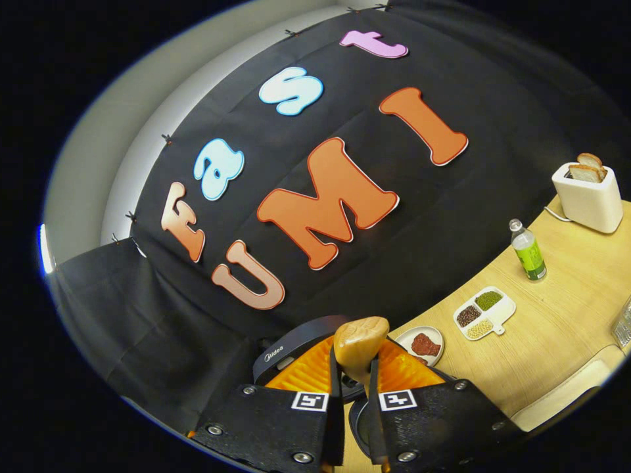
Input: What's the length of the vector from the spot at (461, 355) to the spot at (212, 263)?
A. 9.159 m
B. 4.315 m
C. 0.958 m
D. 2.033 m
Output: C.
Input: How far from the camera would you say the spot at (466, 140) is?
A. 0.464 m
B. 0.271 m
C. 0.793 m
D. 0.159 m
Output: A.
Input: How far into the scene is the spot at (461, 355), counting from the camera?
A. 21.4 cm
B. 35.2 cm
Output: B.
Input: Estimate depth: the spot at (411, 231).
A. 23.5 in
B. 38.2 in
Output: A.
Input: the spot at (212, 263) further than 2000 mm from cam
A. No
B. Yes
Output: A.
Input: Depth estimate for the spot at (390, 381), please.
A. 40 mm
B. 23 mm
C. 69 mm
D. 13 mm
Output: C.
